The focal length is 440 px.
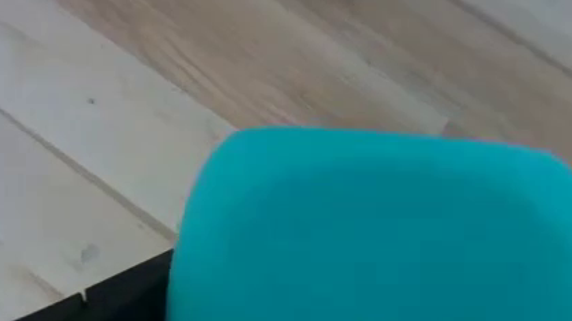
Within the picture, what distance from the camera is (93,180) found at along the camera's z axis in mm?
160

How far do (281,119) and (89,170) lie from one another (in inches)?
2.69

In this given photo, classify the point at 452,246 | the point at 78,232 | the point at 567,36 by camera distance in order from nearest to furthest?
the point at 452,246, the point at 567,36, the point at 78,232

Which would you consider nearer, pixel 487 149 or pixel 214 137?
pixel 487 149

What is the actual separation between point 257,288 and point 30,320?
0.03m

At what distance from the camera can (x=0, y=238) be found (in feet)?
0.54

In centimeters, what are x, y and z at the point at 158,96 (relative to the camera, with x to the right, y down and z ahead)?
(-4.2, -2.1, 15.6)

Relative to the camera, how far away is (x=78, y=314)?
7.0 centimetres

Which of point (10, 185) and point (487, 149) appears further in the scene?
point (10, 185)

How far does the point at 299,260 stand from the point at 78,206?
11.8cm

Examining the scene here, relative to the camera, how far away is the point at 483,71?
0.453 ft

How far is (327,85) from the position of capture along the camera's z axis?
14.6 centimetres

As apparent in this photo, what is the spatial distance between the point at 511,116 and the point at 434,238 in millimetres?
90

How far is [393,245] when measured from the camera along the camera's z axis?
67 mm

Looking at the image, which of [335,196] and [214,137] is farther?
[214,137]

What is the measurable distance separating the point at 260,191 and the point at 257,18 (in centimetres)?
9.4

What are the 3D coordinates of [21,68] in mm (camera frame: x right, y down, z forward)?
(-90, -31, 164)

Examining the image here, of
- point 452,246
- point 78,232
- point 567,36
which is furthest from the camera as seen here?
point 78,232

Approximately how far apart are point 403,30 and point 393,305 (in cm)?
10.1

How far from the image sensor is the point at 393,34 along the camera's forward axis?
5.62 inches

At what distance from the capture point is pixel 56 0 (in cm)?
16.1

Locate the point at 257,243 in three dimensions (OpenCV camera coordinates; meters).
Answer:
(-0.004, 0.013, 0.070)

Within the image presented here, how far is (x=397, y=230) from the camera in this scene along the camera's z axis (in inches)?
2.65
